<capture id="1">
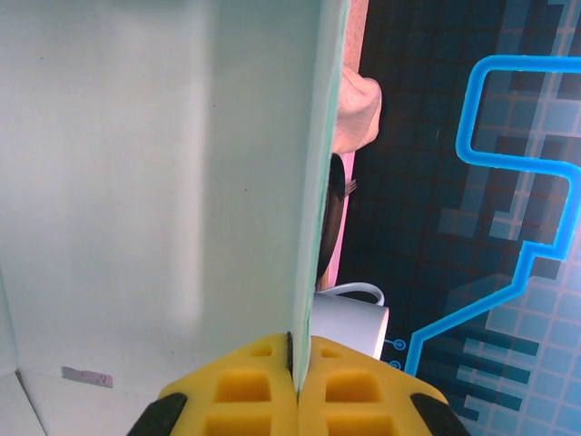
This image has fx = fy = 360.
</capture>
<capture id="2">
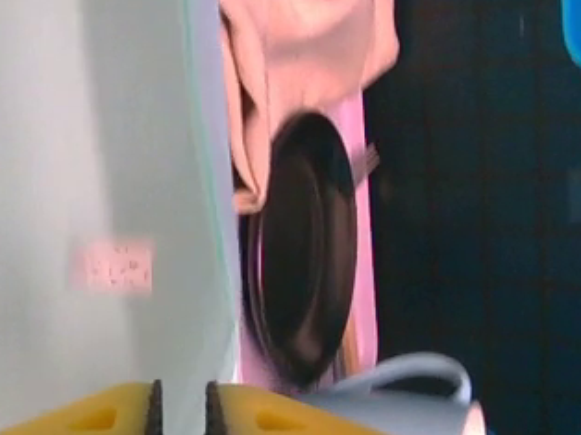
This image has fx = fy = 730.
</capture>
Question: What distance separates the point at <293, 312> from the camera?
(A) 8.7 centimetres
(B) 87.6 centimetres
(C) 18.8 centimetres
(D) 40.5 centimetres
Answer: (D)

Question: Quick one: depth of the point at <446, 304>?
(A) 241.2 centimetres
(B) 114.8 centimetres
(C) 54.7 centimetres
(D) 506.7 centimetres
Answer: (C)

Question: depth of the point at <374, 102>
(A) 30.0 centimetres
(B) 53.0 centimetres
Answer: (B)

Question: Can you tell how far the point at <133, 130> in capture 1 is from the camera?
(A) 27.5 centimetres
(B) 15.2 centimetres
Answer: (B)

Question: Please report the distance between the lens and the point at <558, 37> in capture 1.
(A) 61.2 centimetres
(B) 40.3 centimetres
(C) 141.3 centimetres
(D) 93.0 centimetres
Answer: (B)

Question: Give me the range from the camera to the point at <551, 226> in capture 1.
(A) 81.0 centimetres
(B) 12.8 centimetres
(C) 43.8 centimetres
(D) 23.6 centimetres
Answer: (C)

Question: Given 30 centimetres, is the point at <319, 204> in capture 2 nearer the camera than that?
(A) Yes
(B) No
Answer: (B)

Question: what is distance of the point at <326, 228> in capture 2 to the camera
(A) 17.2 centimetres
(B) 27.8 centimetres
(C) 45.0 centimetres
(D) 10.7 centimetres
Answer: (C)

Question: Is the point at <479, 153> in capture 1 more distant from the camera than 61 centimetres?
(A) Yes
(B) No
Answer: (B)

